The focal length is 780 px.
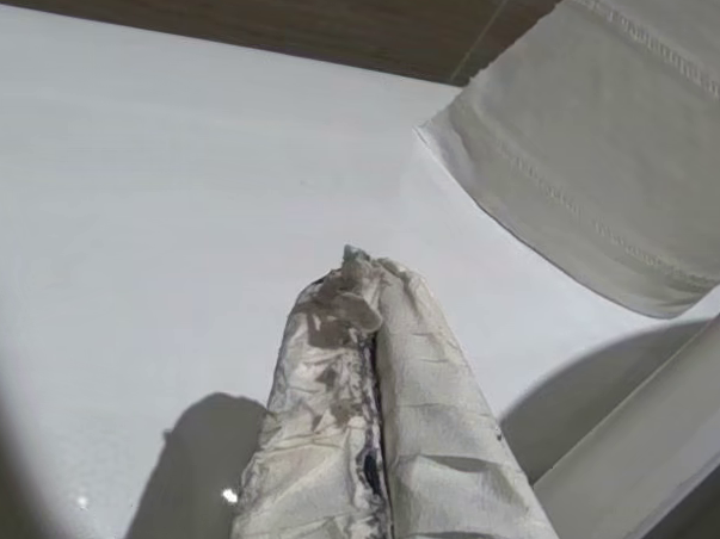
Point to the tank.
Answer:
(143,206)

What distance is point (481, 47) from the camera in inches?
19.12

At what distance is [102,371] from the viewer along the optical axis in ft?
0.51

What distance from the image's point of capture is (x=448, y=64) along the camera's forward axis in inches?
18.79

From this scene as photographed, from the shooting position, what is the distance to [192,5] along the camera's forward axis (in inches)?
14.03

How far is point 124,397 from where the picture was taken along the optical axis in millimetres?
153

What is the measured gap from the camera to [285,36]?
0.40 metres

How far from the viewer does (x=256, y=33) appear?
38.7cm

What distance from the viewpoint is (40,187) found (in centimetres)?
16.7
